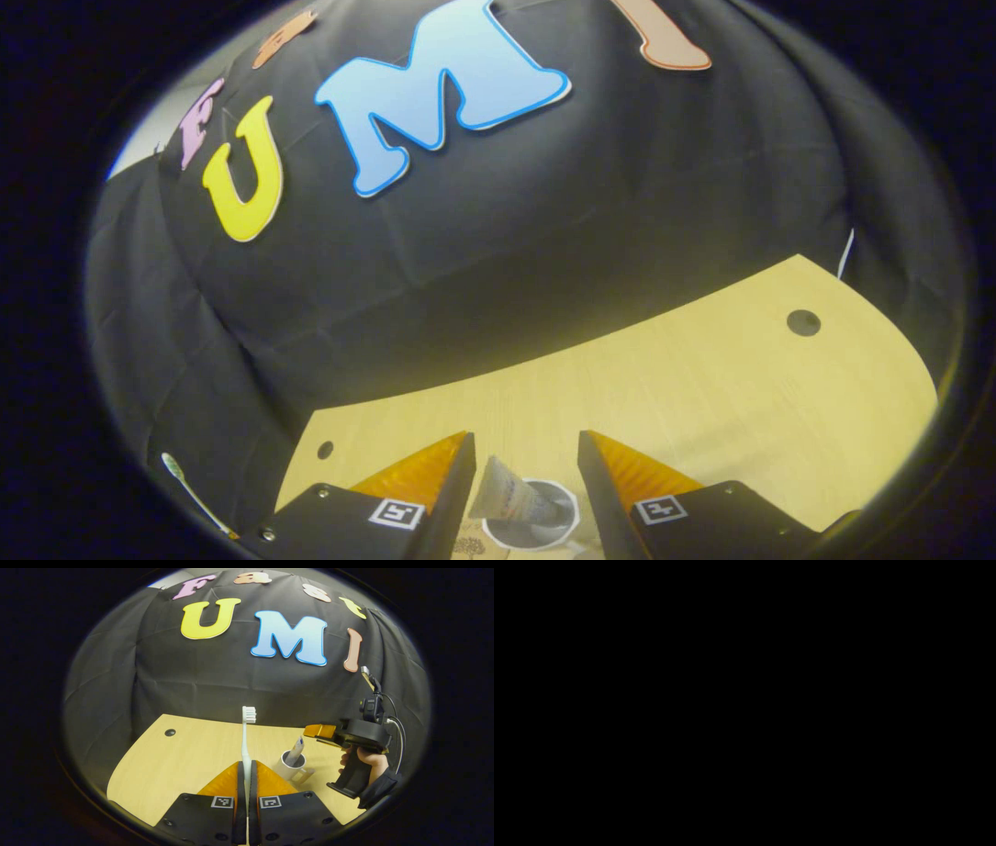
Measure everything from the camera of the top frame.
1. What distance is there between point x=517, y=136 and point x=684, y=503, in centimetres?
42.6 centimetres
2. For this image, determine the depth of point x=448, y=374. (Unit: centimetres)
55.5 centimetres
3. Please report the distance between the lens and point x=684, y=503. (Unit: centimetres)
4.8 centimetres
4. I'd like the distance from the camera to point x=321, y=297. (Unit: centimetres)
51.3 centimetres
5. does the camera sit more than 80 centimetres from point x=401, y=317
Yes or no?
no
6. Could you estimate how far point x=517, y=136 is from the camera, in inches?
13.9 inches
